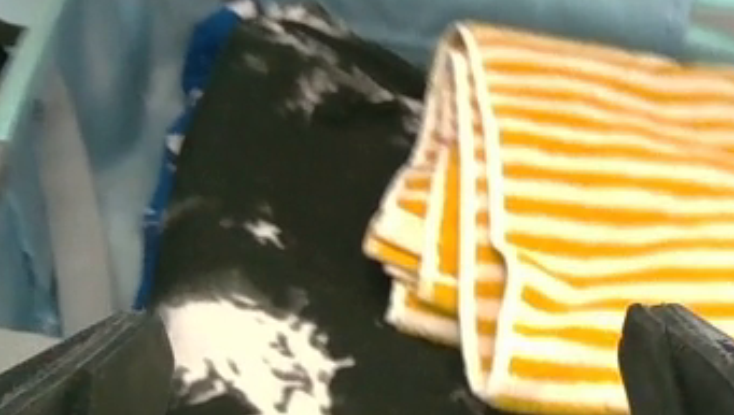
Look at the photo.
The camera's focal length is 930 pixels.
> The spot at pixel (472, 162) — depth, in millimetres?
405 mm.
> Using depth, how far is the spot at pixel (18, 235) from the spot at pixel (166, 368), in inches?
10.4 in.
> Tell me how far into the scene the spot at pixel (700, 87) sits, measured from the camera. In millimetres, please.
468 mm.
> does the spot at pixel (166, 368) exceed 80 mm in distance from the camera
Yes.
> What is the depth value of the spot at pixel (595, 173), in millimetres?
412 mm.
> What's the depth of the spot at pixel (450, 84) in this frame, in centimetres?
44.7 cm.
